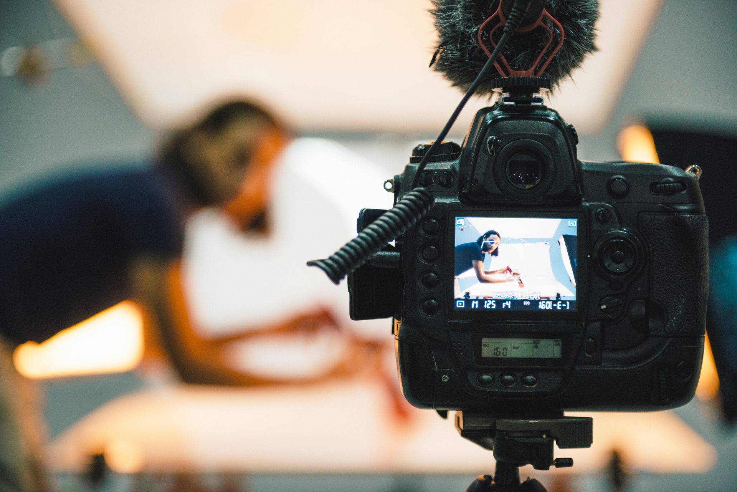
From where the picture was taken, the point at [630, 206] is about 36.3 centimeters away.
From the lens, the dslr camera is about 35.2 centimeters away.
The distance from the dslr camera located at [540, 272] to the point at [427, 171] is 8.0 centimeters.
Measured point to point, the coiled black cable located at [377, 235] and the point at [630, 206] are 14.2 centimeters apart.
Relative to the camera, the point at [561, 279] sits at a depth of 35.3 centimeters.
